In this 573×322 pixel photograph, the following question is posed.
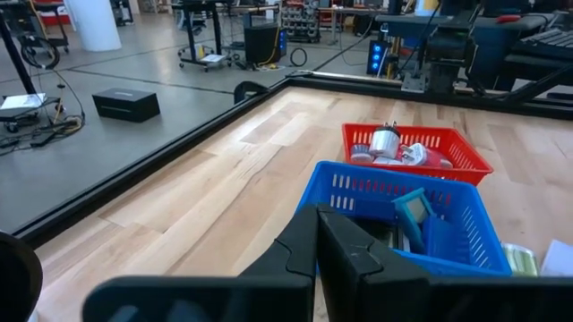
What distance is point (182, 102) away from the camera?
10.080 ft

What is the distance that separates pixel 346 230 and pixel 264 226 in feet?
0.772

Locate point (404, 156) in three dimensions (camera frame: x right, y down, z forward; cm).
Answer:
(14.1, -0.9, 35.4)

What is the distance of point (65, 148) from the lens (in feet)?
7.106

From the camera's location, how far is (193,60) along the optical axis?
4.154m

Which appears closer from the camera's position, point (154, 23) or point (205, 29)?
point (205, 29)

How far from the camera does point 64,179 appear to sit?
1.807m

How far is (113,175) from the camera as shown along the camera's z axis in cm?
36.4

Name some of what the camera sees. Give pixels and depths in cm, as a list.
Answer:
- blue tray [359,193]: 31.0 cm

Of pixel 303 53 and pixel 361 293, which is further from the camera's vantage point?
pixel 303 53

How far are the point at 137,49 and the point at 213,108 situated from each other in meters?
3.305

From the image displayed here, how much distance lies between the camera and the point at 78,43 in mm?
5147

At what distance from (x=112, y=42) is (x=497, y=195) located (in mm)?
5892

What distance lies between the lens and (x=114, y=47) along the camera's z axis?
4.886 meters

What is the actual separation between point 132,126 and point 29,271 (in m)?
2.681

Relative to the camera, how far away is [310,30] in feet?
16.172

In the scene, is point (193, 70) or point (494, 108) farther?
point (193, 70)

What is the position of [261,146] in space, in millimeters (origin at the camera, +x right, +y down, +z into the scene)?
(-44, -28, 465)
